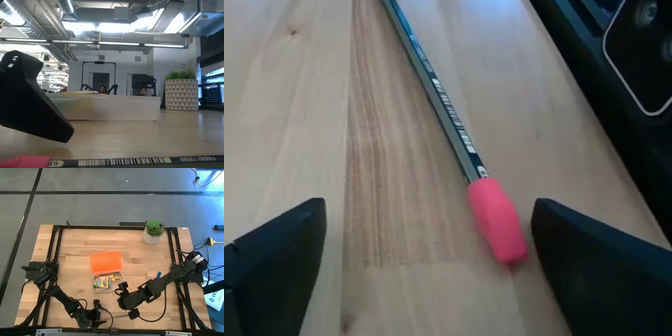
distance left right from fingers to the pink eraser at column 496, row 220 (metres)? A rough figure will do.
Probably 0.02 m to the right.
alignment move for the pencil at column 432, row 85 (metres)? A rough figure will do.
Shift 0.01 m to the right and 0.03 m up.
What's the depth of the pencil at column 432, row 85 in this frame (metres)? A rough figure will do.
The camera is 0.15 m from the pencil at column 432, row 85.
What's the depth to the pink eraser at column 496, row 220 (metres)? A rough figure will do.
Looks like 0.11 m.
